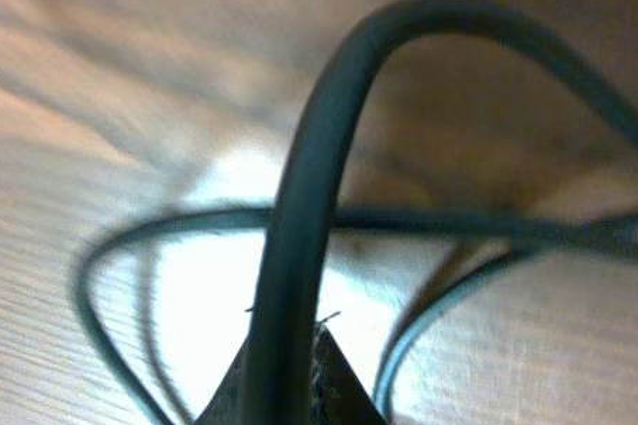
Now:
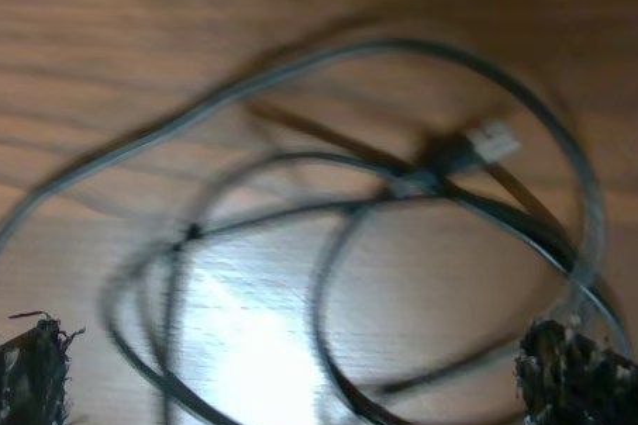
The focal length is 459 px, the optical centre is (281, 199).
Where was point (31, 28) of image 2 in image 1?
out of view
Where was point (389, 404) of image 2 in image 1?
out of view
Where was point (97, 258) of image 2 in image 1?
[103, 214]
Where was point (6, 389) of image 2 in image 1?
on the gripper
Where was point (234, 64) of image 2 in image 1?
out of view
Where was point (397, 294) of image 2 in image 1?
[570, 372]
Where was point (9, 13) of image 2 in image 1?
out of view
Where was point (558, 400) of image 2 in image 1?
on the gripper
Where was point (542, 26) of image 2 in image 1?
out of view
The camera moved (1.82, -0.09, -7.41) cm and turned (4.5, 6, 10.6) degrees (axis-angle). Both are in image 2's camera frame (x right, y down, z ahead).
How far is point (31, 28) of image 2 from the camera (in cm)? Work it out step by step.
Same point in image 1: out of view, so can't triangulate
Depth by eye ≈ 17.6 cm
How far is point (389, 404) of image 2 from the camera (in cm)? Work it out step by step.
Same point in image 1: out of view, so can't triangulate
Depth by eye ≈ 20.0 cm
